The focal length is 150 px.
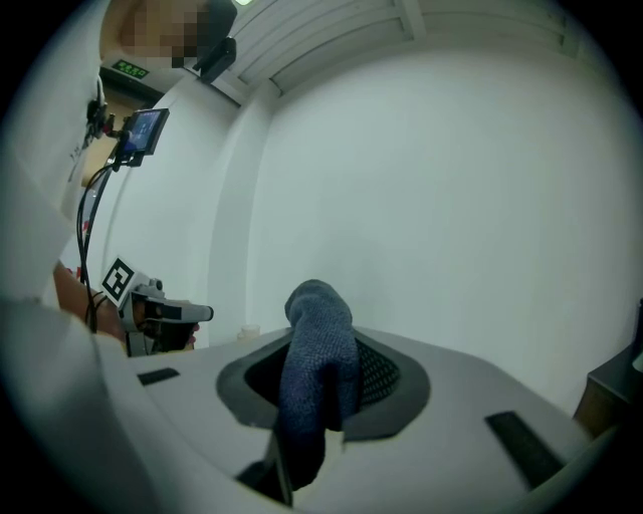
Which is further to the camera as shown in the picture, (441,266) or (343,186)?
(343,186)

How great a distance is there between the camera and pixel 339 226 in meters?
0.51

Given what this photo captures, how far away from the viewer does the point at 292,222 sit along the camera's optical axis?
2.056ft

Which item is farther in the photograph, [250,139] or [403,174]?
[250,139]

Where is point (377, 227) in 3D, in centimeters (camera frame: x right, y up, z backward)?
(16.7, 7.7, -43.5)

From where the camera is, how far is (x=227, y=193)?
691mm

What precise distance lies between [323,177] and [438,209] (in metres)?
0.43

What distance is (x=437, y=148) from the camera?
35.0 cm

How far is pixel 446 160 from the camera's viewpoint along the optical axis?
13.16 inches

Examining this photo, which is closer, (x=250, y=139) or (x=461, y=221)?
(x=461, y=221)

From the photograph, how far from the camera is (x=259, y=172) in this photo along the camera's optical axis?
849 millimetres

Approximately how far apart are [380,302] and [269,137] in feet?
3.97

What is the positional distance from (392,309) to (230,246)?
74.3 centimetres

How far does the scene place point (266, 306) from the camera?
643 millimetres

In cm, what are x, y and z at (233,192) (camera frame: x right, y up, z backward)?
(-47.5, 32.9, -71.9)

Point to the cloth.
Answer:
(320, 361)

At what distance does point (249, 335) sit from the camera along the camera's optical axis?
19.35 inches

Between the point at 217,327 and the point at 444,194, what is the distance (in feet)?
3.25
